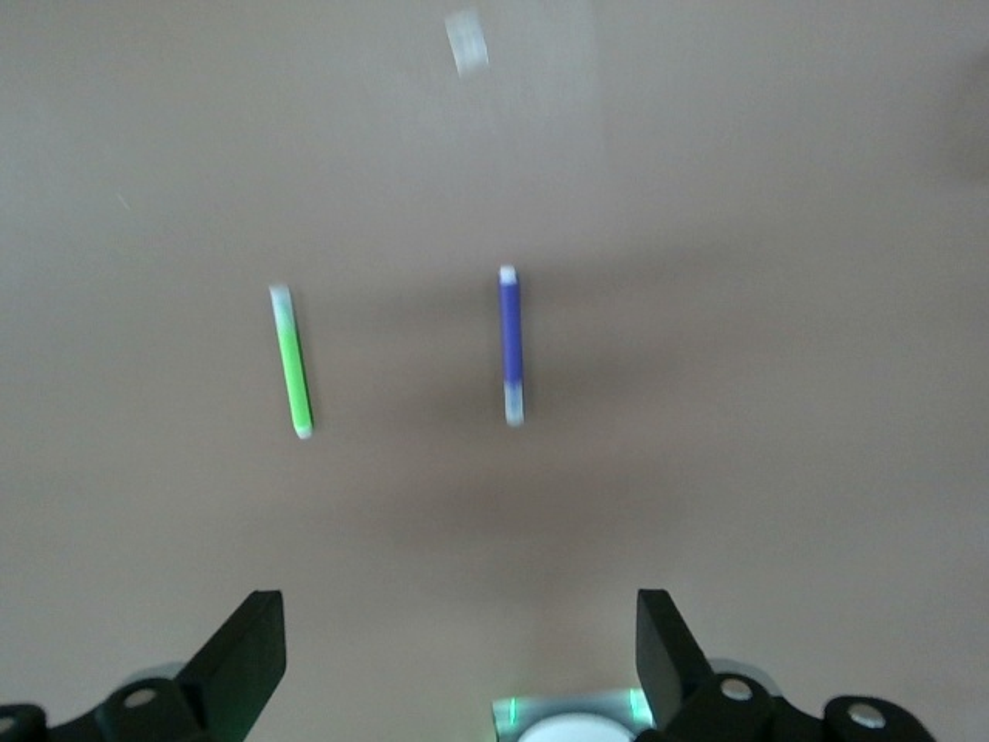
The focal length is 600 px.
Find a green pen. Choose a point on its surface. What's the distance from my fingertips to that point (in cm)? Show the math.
Where the fingertips would meet: pixel (461, 604), depth ≈ 16.4 cm
Green pen: pixel (291, 360), depth ≈ 51.9 cm
Forward = object depth − fingertip depth = 51.9 − 16.4 = 35.5 cm
Right of the fingertips ≈ -17.0 cm
Down from the fingertips ≈ -7.7 cm
Straight-line distance = √(forward² + right² + down²) = √(35.5² + (-17.0)² + (-7.7)²) = 40.1 cm
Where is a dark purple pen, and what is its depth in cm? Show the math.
Position in the image: (510, 343)
Opposite edges: (508, 265), (515, 425)
Span in the image = √((515 − 508)² + (425 − 265)²) = 160 px
Real span ≈ 14.2 cm
Distance from the camera = focal length × real span ÷ span in the image = 600 × 14.2 ÷ 160 = 53.2 cm
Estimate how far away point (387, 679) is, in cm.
64.8
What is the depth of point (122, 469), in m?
0.570
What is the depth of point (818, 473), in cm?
54.0
